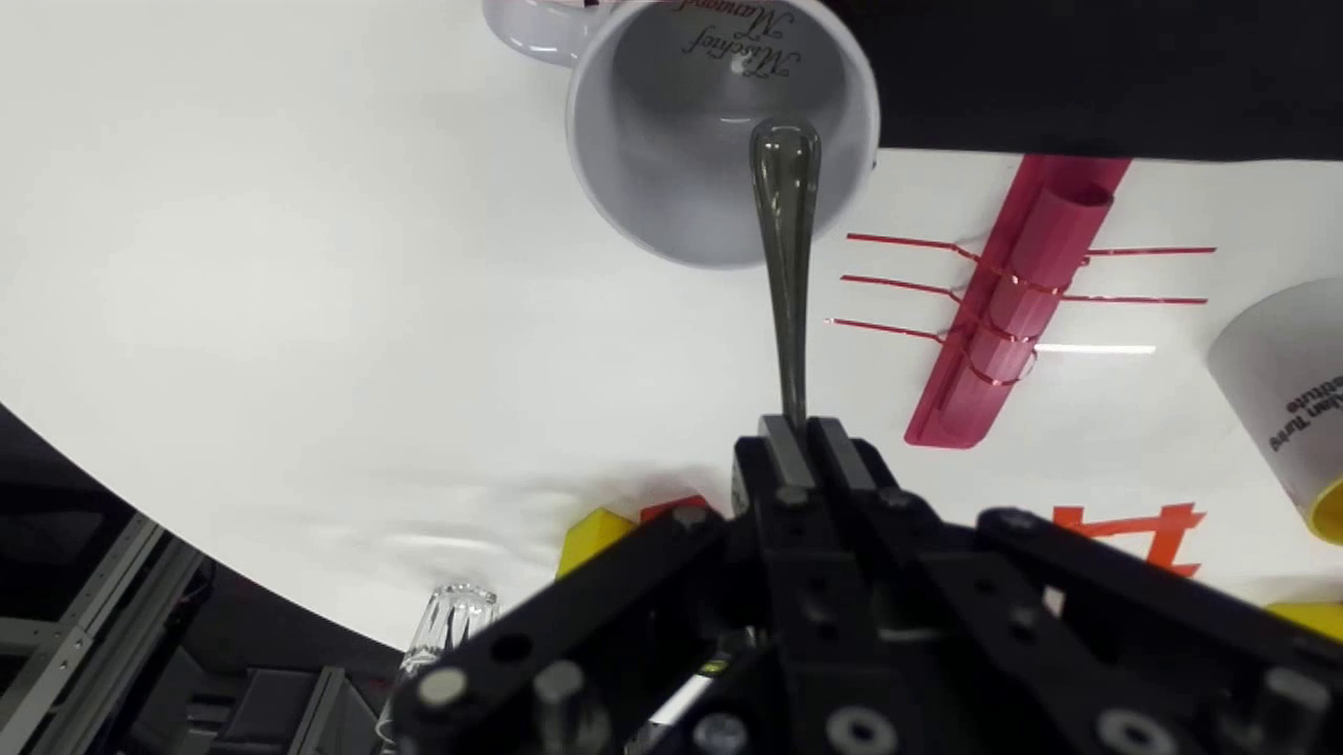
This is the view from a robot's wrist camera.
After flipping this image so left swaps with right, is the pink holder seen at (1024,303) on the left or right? left
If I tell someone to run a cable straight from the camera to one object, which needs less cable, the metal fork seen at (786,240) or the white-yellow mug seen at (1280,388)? the metal fork
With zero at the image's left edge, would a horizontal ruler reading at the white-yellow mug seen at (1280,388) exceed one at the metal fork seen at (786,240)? yes
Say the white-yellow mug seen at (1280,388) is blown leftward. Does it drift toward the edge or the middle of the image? the middle
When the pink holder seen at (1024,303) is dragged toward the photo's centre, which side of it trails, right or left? right
